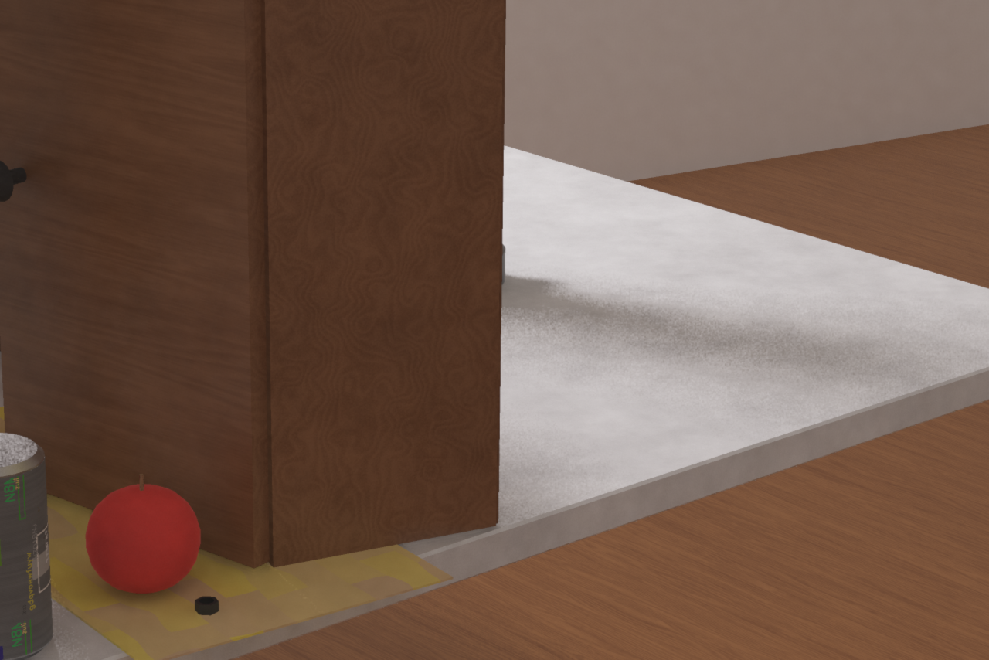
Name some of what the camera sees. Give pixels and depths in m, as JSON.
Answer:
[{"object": "nut", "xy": [206, 605], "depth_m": 1.562}]

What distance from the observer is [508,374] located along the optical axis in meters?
1.990

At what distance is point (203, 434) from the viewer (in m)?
1.625

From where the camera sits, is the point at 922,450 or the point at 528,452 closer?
the point at 528,452

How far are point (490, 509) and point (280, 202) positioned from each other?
26.8cm

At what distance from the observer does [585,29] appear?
5.582 meters

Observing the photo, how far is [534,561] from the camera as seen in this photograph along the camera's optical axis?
3754mm

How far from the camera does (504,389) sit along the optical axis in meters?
1.957

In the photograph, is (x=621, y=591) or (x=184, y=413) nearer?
(x=184, y=413)

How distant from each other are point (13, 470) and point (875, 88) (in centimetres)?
479.8

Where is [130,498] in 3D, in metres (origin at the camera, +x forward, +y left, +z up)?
(1.572, 0.221, -0.103)

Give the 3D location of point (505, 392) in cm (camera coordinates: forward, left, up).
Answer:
(195.2, -0.8, -4.7)

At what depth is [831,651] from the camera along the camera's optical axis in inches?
137.02

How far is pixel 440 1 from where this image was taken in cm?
157.1

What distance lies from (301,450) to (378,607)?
0.114 metres

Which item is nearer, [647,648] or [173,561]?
[173,561]

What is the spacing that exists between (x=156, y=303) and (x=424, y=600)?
2.041 m

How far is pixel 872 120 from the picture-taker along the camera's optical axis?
240.13 inches
